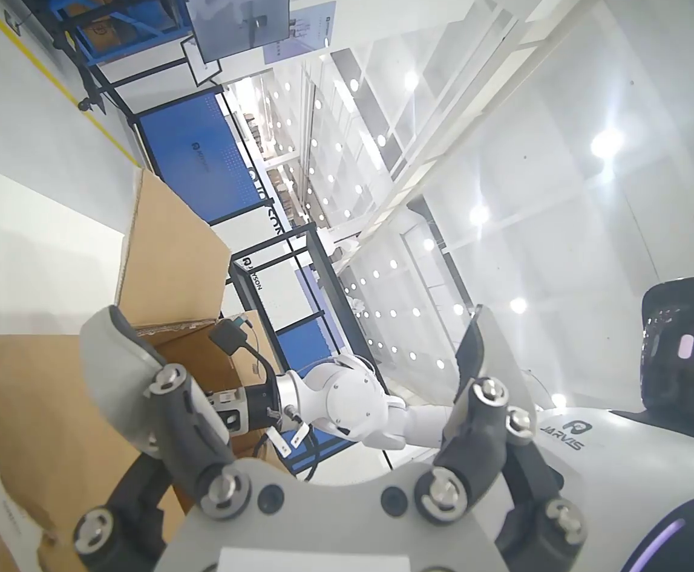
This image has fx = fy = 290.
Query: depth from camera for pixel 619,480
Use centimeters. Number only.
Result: 30.4
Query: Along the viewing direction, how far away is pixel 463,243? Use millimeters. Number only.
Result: 5811
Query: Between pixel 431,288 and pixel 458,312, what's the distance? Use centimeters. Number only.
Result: 78.4
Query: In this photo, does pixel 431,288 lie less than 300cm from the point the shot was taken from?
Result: No
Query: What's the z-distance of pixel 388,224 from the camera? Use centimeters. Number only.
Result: 713.7
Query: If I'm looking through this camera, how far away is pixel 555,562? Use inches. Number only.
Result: 2.2
